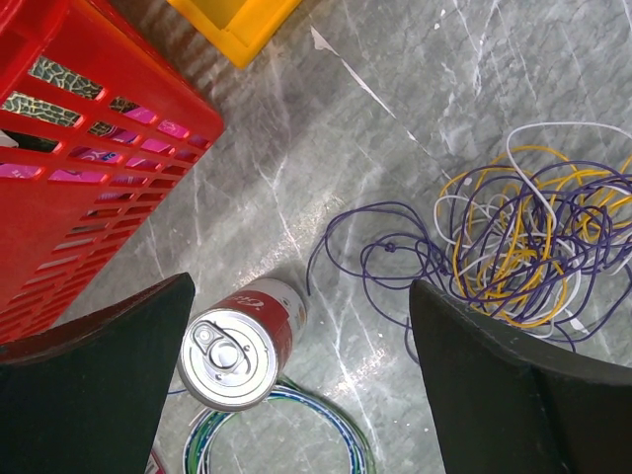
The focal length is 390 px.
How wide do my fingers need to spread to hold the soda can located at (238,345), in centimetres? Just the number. 6.3
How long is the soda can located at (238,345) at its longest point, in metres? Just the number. 0.105
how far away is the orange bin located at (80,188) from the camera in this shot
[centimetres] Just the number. 20.7
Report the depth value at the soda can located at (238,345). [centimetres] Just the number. 23.9
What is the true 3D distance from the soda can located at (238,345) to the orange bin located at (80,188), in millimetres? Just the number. 126
